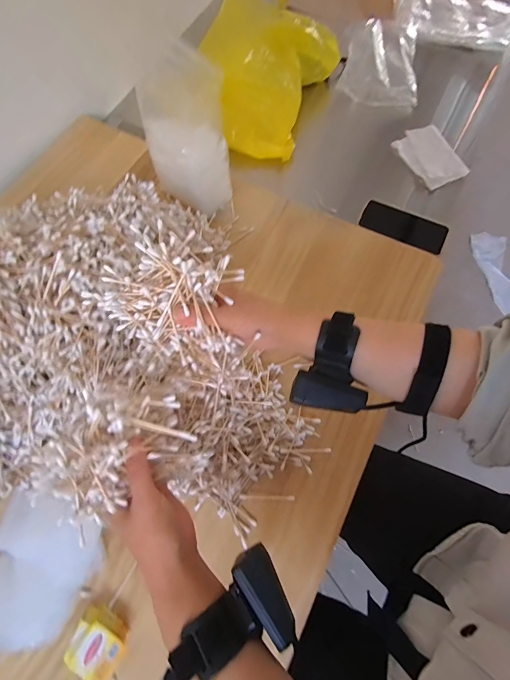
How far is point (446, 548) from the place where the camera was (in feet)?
1.230

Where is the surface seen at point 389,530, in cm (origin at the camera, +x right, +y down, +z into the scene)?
(18.8, 26.7, 45.9)

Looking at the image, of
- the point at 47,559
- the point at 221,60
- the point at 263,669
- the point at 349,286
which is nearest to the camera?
the point at 263,669

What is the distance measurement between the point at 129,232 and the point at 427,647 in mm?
574

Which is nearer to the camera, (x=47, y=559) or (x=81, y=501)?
(x=81, y=501)

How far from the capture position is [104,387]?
0.400 meters

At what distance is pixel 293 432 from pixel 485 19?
120.6 cm

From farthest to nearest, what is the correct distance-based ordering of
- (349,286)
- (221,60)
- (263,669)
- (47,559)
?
(221,60), (349,286), (47,559), (263,669)

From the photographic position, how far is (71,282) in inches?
14.73

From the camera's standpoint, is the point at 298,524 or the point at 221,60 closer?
the point at 298,524

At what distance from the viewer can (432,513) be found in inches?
17.79

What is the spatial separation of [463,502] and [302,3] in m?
1.437

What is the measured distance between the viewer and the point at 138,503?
0.902 feet

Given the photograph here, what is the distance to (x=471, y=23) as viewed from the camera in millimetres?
876

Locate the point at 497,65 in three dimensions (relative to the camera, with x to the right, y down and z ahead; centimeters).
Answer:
(62.4, -70.7, 84.2)

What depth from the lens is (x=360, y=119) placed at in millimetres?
805

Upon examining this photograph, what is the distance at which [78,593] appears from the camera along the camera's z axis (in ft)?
1.280

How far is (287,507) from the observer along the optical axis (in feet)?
1.385

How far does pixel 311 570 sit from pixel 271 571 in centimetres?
14.2

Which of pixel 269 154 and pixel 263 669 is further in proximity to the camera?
pixel 269 154

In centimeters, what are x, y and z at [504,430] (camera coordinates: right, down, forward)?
(18.9, 6.9, 24.8)

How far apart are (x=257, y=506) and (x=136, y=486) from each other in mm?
204

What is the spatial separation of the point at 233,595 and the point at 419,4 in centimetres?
136.2
